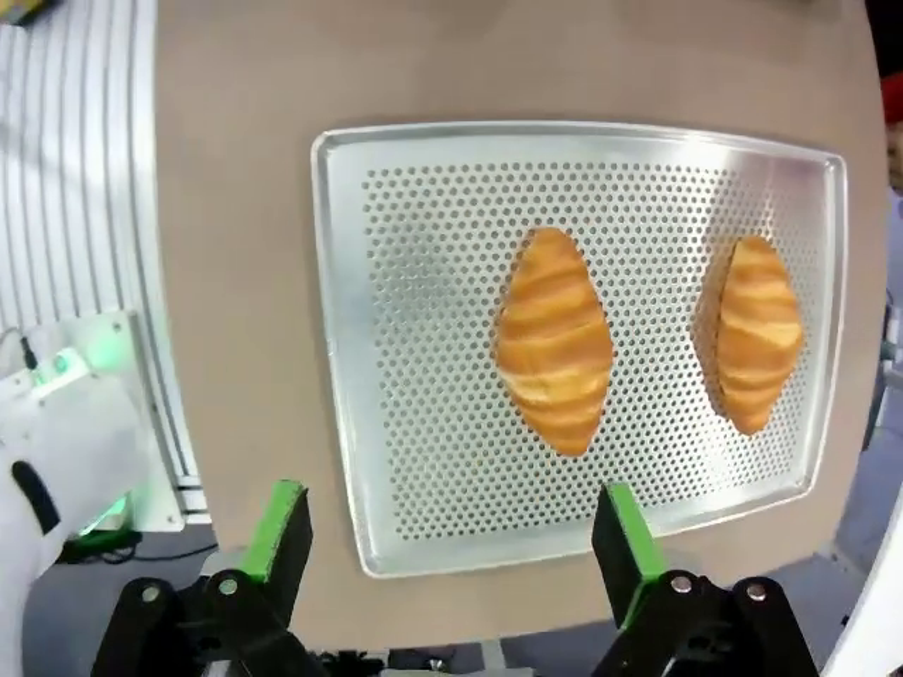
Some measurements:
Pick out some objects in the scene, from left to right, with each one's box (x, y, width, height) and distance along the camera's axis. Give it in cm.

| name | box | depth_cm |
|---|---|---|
| perforated metal tray | [312, 121, 535, 456] | 31.0 |
| golden brown croissant | [495, 228, 117, 228] | 28.6 |
| golden brown croissant | [717, 237, 86, 197] | 30.1 |

